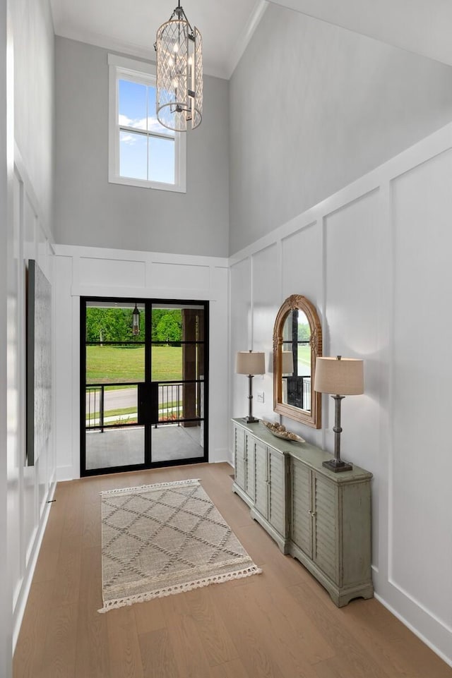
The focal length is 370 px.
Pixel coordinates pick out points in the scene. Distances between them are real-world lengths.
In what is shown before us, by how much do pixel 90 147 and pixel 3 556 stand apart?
4.69 meters

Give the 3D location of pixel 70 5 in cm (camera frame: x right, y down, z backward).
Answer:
(-172, -368, -410)

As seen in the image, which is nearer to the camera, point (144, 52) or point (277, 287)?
point (277, 287)

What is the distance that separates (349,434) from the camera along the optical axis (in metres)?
2.60

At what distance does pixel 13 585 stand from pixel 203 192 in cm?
451

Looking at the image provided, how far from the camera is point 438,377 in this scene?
76.5 inches

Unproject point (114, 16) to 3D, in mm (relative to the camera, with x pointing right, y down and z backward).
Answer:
(-1277, -3705, -4262)

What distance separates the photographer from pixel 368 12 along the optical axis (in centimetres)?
127

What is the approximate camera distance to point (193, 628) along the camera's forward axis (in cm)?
210

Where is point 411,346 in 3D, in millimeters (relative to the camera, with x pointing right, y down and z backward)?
(1047, 44, -2098)

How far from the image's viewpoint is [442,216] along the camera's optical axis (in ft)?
6.31

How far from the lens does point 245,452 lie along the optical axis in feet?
11.9

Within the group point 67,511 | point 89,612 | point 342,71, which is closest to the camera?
point 89,612

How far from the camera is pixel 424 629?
78.9 inches

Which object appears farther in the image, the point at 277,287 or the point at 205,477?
the point at 205,477

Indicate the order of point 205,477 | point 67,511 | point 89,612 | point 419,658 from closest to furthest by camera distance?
point 419,658 < point 89,612 < point 67,511 < point 205,477

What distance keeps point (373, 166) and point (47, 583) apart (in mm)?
3501

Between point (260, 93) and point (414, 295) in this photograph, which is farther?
point (260, 93)

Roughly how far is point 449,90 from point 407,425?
1778 millimetres

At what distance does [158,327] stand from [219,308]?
0.86 m

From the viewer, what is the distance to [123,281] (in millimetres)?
4574

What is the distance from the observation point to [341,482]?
228 cm

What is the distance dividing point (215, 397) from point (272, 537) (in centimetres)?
218
